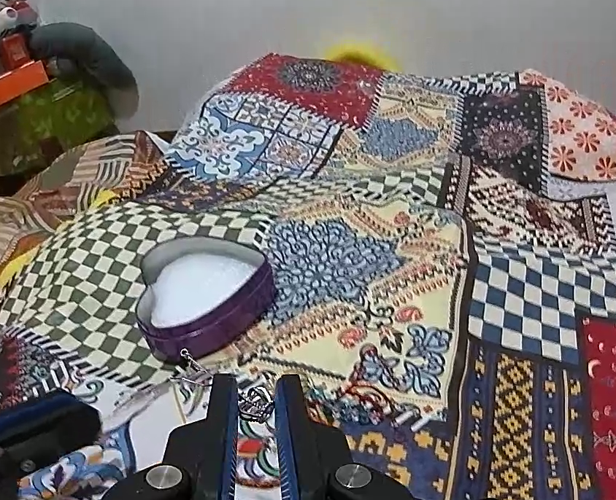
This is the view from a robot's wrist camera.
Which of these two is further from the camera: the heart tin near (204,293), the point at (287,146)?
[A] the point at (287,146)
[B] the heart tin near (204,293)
A
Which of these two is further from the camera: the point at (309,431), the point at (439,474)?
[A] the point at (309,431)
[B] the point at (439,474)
B
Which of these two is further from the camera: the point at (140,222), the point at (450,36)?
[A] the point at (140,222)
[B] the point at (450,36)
B
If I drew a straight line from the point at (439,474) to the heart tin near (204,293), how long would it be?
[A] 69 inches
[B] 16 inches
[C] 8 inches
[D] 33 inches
C
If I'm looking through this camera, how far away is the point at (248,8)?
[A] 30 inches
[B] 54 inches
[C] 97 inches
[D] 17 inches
B
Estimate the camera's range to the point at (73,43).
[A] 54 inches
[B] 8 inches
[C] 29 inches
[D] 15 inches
A
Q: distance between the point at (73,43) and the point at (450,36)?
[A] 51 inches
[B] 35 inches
A
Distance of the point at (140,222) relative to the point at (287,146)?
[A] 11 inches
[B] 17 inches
A
